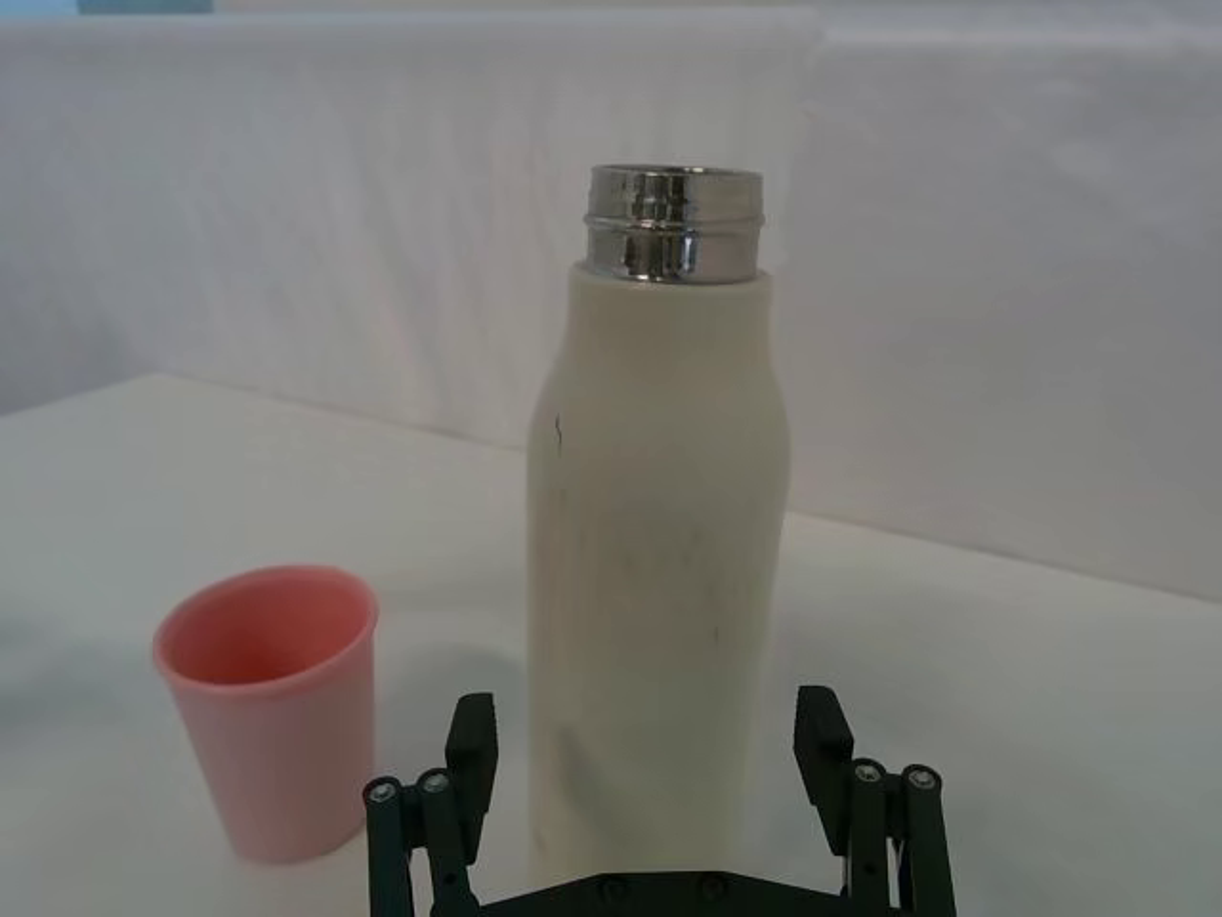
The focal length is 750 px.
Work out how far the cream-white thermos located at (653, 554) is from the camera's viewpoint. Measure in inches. 6.7 in or so.
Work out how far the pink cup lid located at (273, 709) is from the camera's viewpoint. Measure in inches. 8.7 in or so.
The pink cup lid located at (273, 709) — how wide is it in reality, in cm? 5.8 cm wide.
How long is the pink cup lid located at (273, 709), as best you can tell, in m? 0.099 m.
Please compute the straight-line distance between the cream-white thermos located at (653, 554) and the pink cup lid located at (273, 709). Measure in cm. About 13.1 cm apart.
